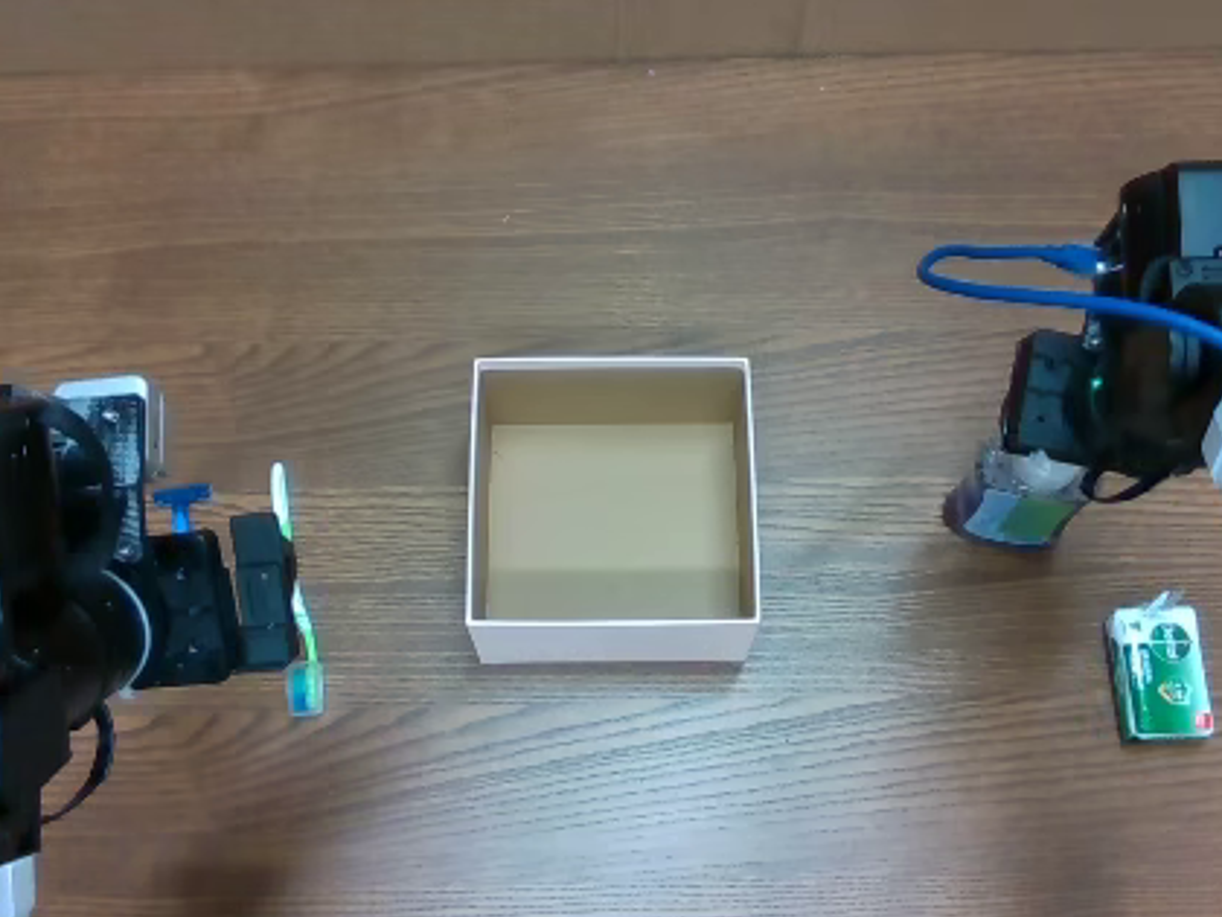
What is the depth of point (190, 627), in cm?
55.3
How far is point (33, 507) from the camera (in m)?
0.45
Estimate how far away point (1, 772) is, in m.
0.39
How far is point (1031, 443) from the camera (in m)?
0.73
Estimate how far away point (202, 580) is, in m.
0.55
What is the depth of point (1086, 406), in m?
0.70
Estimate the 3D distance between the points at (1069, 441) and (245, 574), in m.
0.44
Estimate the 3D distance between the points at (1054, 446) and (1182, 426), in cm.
14.9
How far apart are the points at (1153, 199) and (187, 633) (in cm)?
48.8
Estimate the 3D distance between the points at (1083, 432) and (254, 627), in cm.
44.4
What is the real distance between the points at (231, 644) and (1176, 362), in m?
0.41
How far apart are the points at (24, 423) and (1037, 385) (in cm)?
51.7
